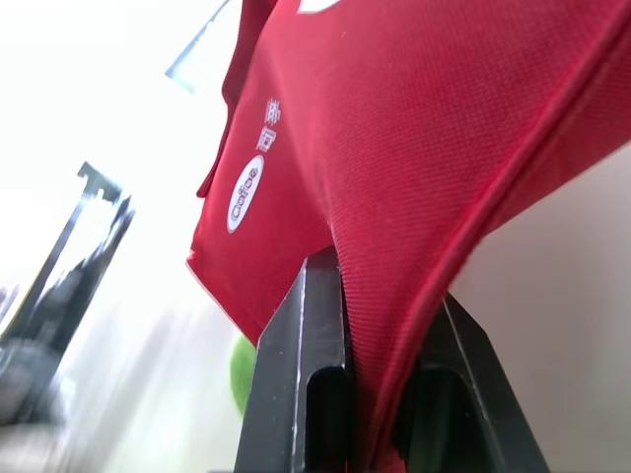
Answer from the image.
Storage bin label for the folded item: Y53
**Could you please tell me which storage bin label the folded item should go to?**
The folded item should go to the bin labelled Y53.

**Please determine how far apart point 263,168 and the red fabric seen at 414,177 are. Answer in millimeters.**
95 millimetres

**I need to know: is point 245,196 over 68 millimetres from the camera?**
Yes

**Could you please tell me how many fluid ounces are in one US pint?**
There are 16 US fluid ounces in one US pint.

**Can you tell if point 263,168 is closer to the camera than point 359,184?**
No

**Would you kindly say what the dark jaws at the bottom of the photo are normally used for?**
Gripping and holding objects

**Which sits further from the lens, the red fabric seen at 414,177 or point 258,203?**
Point 258,203

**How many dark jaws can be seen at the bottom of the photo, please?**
Two

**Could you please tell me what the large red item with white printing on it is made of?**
Woven fabric

